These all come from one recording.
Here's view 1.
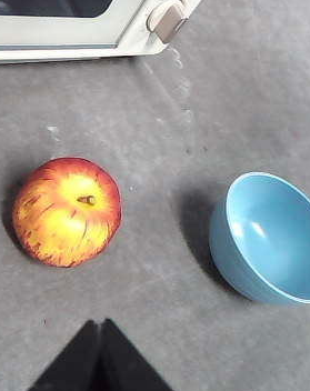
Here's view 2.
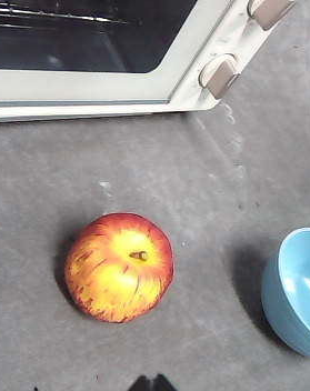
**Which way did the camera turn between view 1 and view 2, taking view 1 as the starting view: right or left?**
left

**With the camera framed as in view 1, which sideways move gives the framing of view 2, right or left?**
left

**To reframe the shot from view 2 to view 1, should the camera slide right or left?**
right

